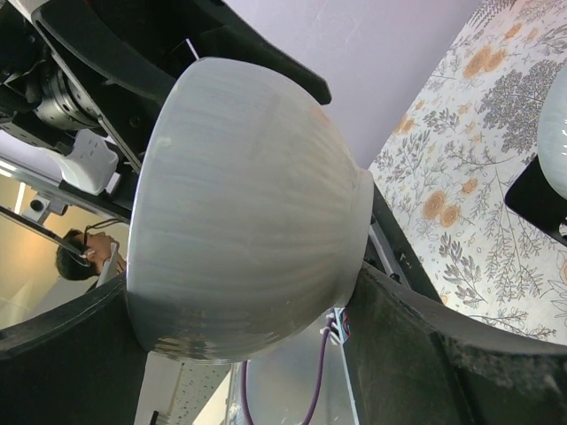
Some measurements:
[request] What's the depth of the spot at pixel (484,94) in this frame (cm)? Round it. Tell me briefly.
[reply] Looks like 50 centimetres.
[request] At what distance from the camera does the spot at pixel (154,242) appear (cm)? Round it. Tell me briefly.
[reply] It's roughly 10 centimetres from the lens.
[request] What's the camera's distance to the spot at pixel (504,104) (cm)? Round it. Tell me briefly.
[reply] 45 centimetres or so.
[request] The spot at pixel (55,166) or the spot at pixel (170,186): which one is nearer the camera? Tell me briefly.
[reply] Looks like the spot at pixel (170,186).
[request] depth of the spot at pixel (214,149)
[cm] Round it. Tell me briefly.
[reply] About 10 centimetres.
